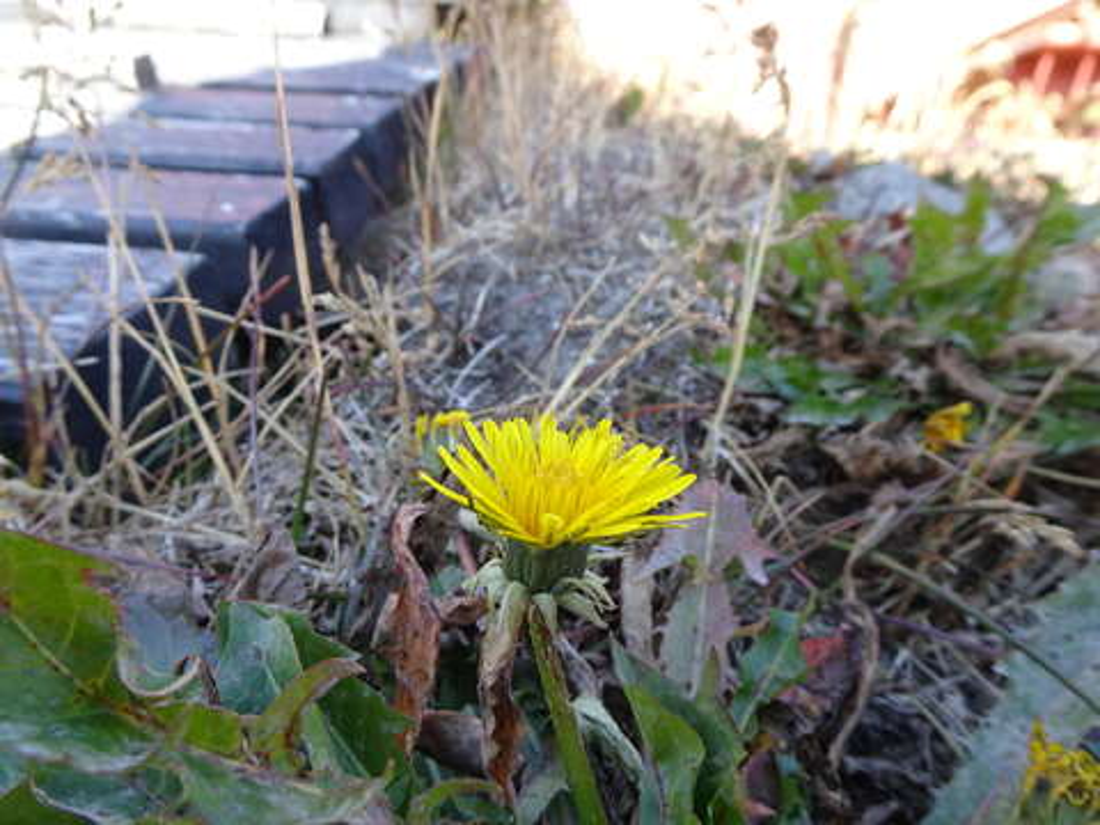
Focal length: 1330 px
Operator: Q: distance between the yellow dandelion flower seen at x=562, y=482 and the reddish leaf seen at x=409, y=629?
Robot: 4.4 centimeters
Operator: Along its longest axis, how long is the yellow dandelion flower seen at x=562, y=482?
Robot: 3.9 centimeters
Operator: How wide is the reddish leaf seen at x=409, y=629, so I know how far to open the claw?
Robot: 1.0 centimeters
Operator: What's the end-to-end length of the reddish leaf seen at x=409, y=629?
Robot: 3.8 centimeters
